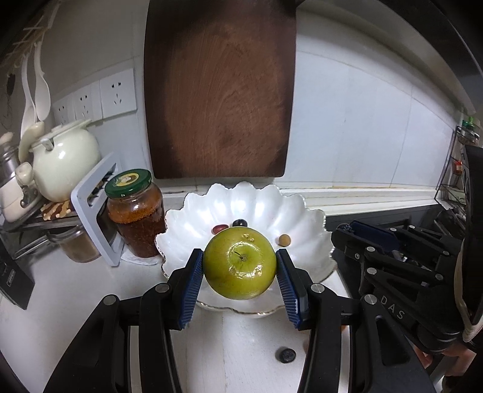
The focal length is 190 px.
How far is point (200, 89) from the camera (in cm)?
26.8
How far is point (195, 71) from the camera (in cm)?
24.7
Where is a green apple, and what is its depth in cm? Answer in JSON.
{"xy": [240, 263], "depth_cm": 9.9}
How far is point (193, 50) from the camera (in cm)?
22.3
